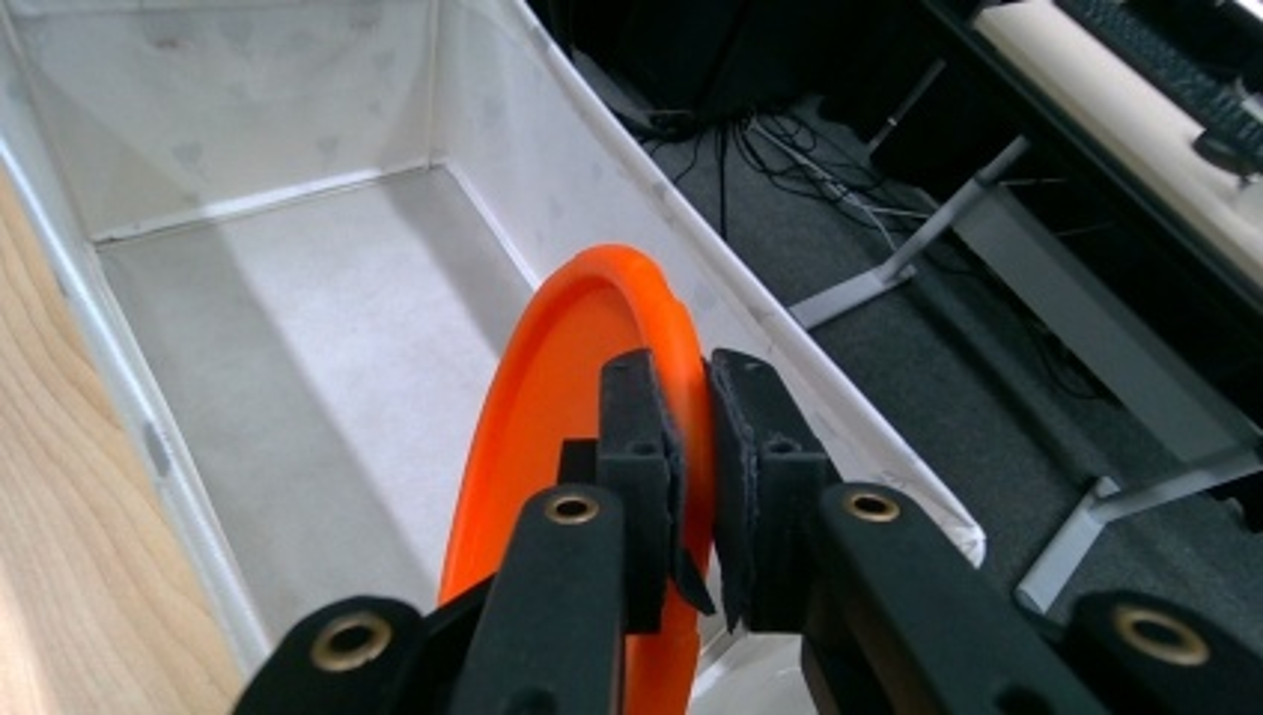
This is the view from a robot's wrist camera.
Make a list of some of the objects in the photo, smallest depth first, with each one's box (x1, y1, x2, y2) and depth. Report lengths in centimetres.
white fabric storage bin: [0, 0, 986, 670]; 47.8 cm
white desk: [792, 0, 1263, 611]; 92.5 cm
black computer mouse: [1192, 128, 1263, 176]; 96.4 cm
black keyboard: [1054, 0, 1263, 170]; 103.2 cm

